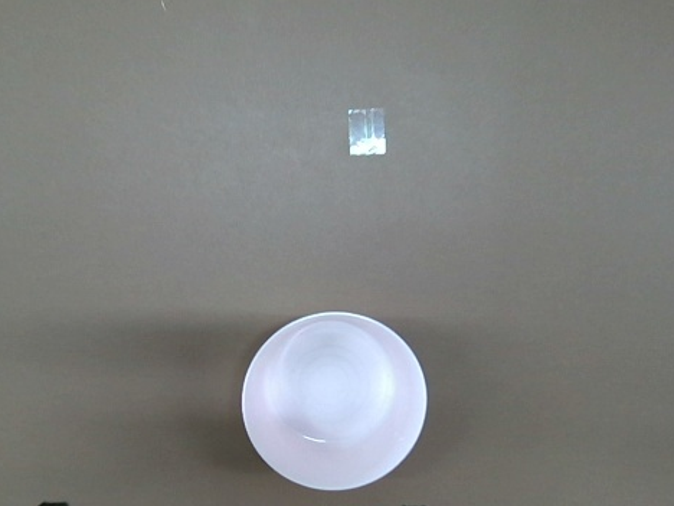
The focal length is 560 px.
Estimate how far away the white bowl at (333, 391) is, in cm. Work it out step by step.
Actual span ≈ 12.1 cm
Edges: (270, 464), (398, 336)
Span in the image = √((398 − 270)² + (464 − 336)²) = 181 px
Distance from the camera = focal length × actual span / span in the image = 560 × 12.1 / 181 = 37.4 cm
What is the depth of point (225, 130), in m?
0.381
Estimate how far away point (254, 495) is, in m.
0.415
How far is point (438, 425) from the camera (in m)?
0.406
